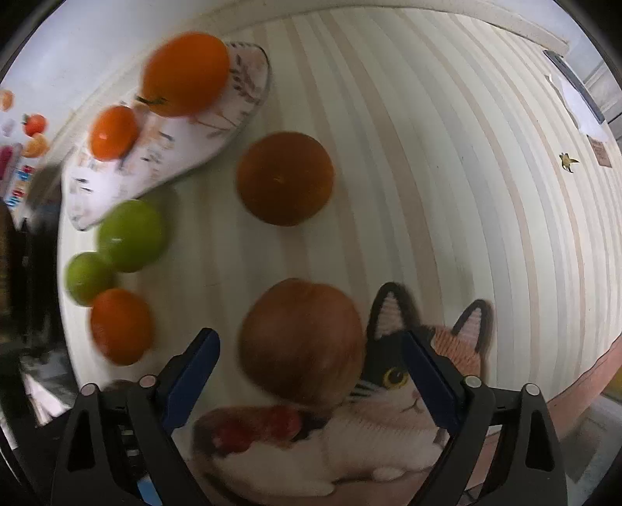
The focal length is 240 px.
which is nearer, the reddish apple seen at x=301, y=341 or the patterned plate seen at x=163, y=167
The reddish apple.
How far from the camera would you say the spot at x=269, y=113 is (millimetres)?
164 millimetres.
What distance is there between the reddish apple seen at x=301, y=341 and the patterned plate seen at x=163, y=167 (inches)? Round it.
7 inches.
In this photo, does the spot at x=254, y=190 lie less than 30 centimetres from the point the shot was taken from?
Yes.
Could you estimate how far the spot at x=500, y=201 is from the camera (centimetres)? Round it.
13 centimetres.
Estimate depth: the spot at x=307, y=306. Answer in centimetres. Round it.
11 centimetres.
